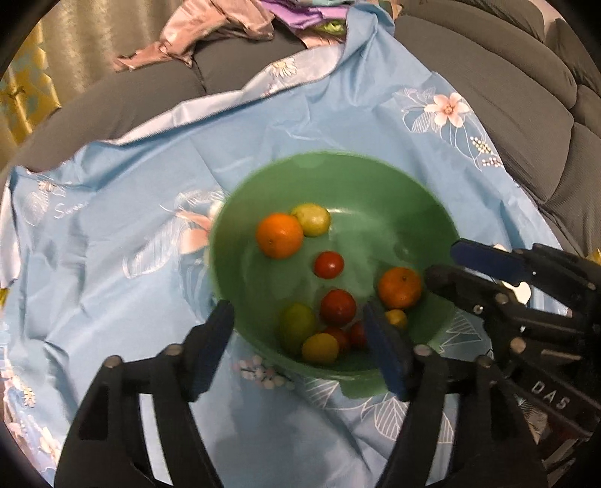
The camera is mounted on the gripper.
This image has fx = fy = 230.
Does the gap between the lens and the small red tomatoes at pixel <338, 306> exceed 8.7 cm? Answer in JSON.
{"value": true}
What's the camera's distance to the yellow-green fruit at pixel <312, 220>? Give it in cm. Answer in JSON.
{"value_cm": 23.5}
I'm checking: the green fruit at pixel <299, 323> further than 9.6 cm from the camera? Answer in JSON.
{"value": true}
At what distance from the camera does the yellowish fruit at pixel <320, 348> appear? Give it in cm. Answer in JSON.
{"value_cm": 15.6}
Depth-wise, which is further back, the green bowl at pixel <376, 165> or the point at <198, 166>? Answer in JSON.
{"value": "point at <198, 166>"}
Which one is closer to the lens, the point at <402, 103> or the point at <351, 344>, in this image? Answer in JSON.
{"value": "point at <351, 344>"}
Determine whether the blue floral cloth at pixel <113, 225> is positioned at a distance of less than 50 cm from the camera. Answer in JSON.
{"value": true}
